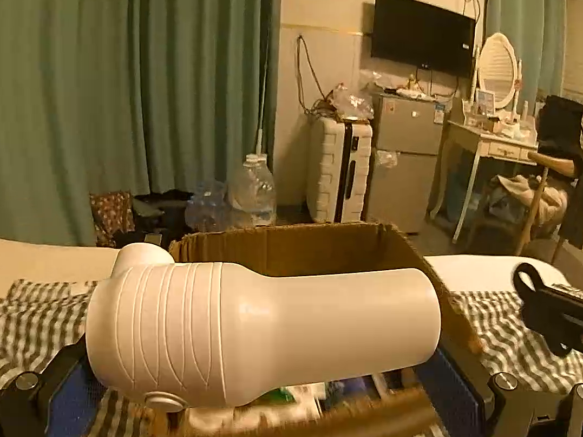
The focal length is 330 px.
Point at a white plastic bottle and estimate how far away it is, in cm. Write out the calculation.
Position in the image: (252, 186)
Opposite edges: (229, 192), (274, 187)
Size in the image = √((274 − 229)² + (192 − 187)²) = 45 px
True size ≈ 23.0 cm
Depth = focal length × true size / size in the image = 330 × 23.0 / 45 = 168.7 cm
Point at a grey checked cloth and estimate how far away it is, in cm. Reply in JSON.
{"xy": [0, 352], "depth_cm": 29.8}
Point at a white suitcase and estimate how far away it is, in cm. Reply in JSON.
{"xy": [339, 151], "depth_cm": 165.6}
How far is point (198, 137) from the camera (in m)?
2.088
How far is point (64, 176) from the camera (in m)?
1.209
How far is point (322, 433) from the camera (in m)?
0.206
